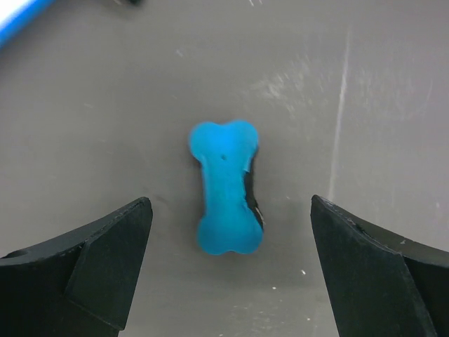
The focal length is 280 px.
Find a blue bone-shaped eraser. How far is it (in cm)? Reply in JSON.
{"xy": [226, 185], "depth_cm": 14.9}
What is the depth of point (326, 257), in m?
0.117
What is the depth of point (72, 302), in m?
0.076
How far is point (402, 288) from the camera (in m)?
0.066
